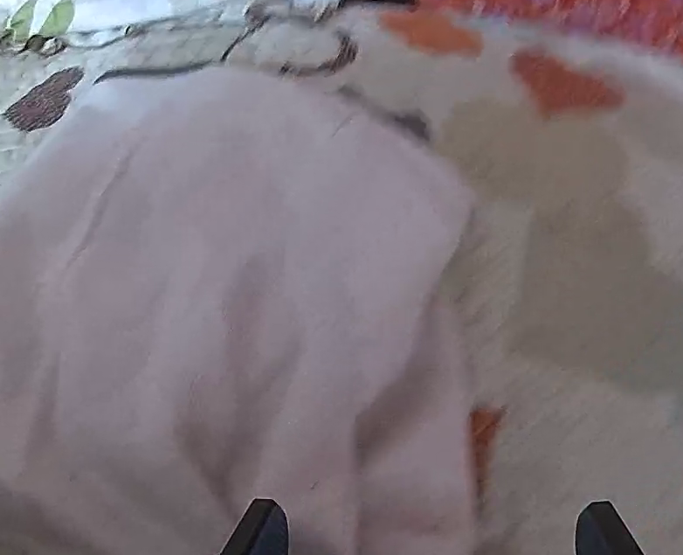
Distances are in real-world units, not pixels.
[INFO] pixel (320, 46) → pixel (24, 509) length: 34.5cm
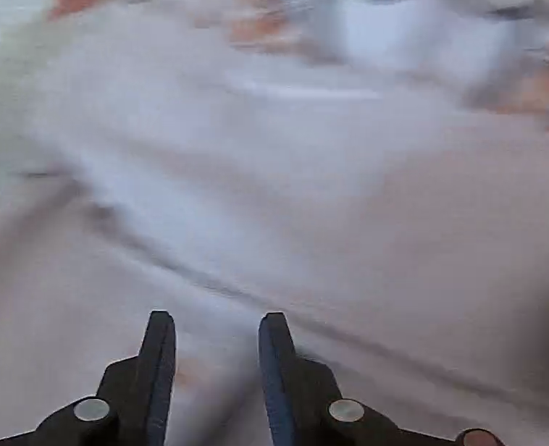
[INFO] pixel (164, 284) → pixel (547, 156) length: 19.5cm
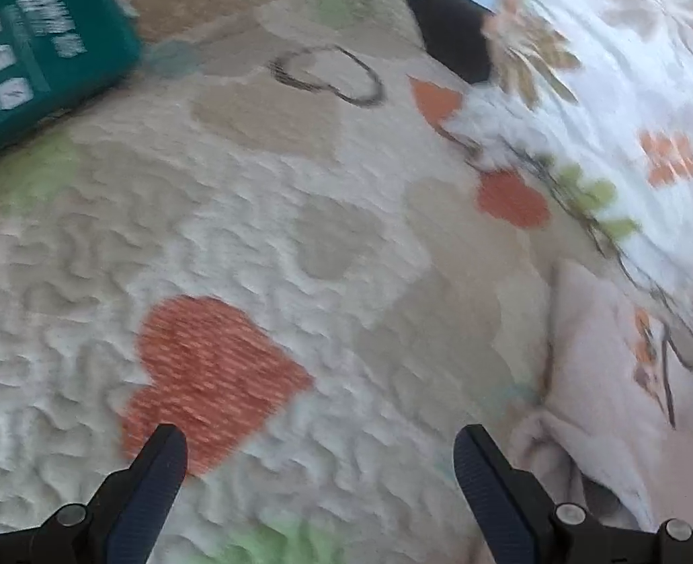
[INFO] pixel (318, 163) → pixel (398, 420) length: 17.9cm
